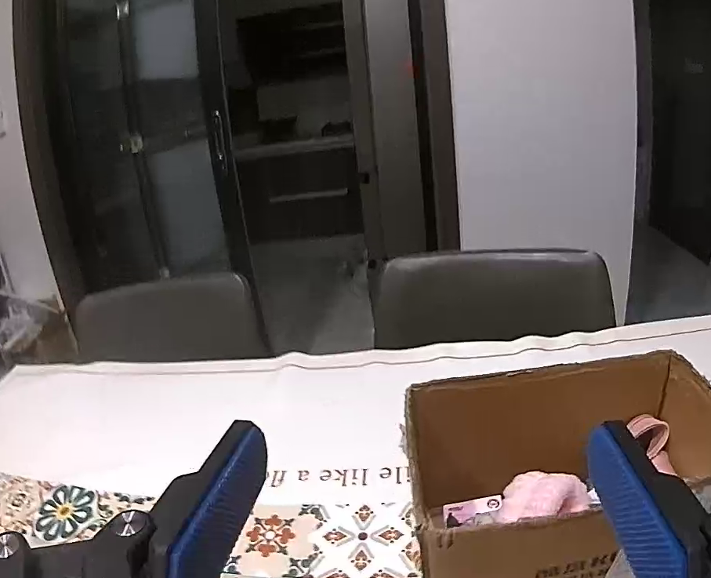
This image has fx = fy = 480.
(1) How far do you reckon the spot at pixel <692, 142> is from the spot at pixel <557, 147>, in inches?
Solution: 76.7
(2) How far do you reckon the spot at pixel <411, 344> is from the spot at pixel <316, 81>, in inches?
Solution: 120.0
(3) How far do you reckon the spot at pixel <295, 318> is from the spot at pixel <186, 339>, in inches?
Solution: 65.2
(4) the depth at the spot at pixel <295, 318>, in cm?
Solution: 242.7
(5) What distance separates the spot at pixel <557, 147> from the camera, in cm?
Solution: 130.8
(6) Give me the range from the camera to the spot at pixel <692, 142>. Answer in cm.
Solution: 241.6
